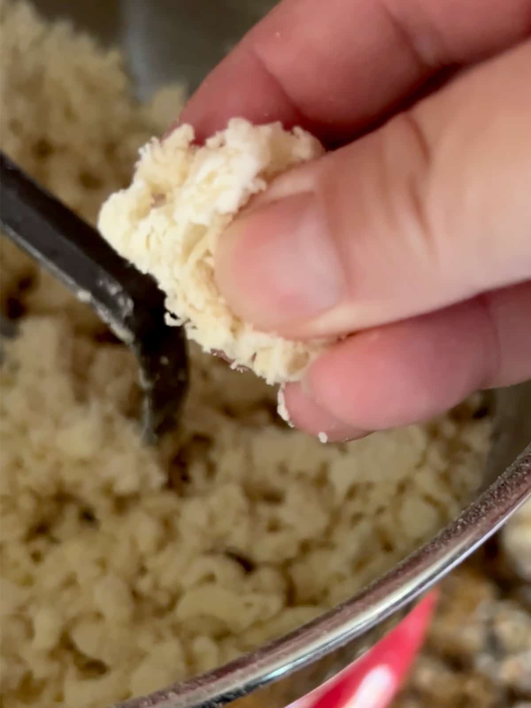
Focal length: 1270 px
how far away is point (429, 322) from the camera in this shot
Roughly is fine.
The z-distance from the camera to point (429, 322) is 17 centimetres.
checking depth order, the dough crumb at (194, 231) or point (155, 455) nearer the camera?
The dough crumb at (194, 231) and point (155, 455) differ in depth, and the closer of them is the dough crumb at (194, 231).
please estimate depth for point (236, 532)
Roughly is fine.
Judging by eye, point (236, 532) is 20 centimetres from the camera.
Any idea how far point (236, 532) is from the dough crumb at (194, 231)? Roughly is fine.
The straight-line distance between point (236, 532) and the dough crumb at (194, 231) is 6 centimetres.
Could you estimate how far point (34, 379) is from the camera? Roughly is fine.
Point (34, 379) appears at a camera distance of 22 centimetres.
What distance is there between point (155, 455) and point (429, 322)? Roughly is fine.
As the crow flies, point (155, 455) to point (429, 322) is 6 centimetres.
